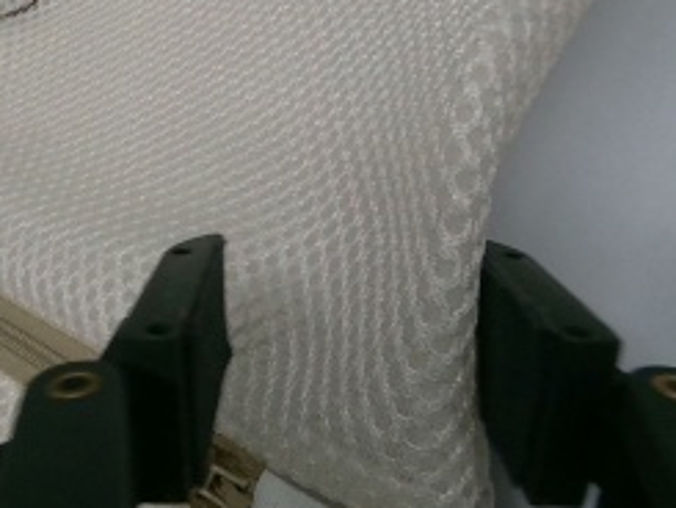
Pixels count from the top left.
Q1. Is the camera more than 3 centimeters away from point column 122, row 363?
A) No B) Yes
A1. B

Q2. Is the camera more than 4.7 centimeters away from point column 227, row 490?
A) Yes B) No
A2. A

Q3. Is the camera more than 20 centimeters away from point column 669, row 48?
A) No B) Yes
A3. A

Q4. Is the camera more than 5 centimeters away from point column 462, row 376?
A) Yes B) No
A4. A

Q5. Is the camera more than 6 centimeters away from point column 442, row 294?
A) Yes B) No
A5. A

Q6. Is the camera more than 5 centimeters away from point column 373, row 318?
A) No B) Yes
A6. B

